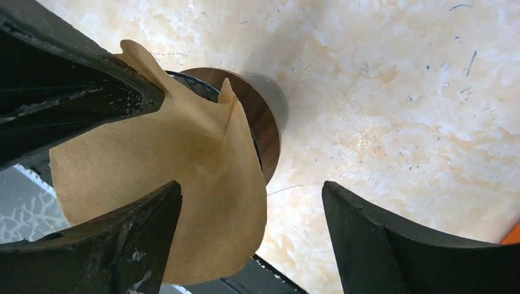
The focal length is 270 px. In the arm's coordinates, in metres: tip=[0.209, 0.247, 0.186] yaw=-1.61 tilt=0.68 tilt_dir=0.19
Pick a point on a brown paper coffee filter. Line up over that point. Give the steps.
Brown paper coffee filter: pixel (184, 144)
Spot straight below the gripper: (253, 185)
Offset right in the picture: about -0.034 m
Offset up in the picture: about 0.025 m
Picture right, in the arm's axes = (cos(yaw), sin(yaw)) = (cos(-1.61), sin(-1.61)) = (-0.039, -0.999)
Picture up, in the arm's axes = (-sin(yaw), cos(yaw)) = (0.999, -0.039)
Move = offset right * picture right + offset up * picture up = -0.034 * (-0.039, -0.999) + 0.025 * (0.999, -0.039) = (0.026, 0.033) m
Target = tip + move = (0.209, 0.247) + (0.026, 0.033) = (0.235, 0.280) m
Length of the move = sqrt(0.026^2 + 0.033^2) = 0.042 m
Lined up before moving (within 0.02 m)? 0.042 >= 0.02, so no
